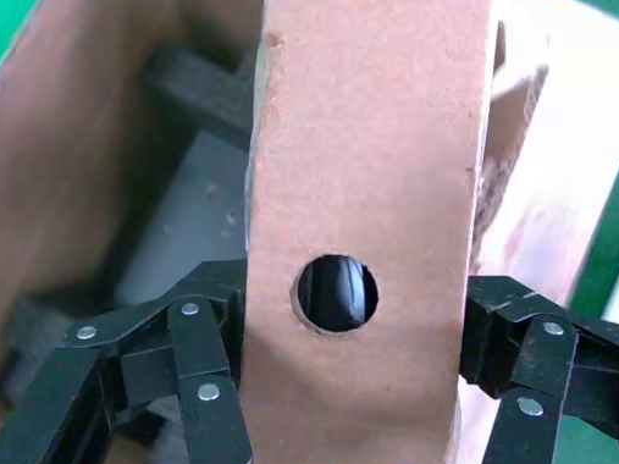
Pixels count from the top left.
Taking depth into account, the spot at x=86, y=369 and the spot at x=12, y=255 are 34.1 cm apart.
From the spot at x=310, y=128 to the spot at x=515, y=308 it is 6.1 cm.
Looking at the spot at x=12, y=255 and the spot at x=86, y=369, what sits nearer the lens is the spot at x=86, y=369.
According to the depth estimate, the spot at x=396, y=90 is 11.5 cm from the camera.
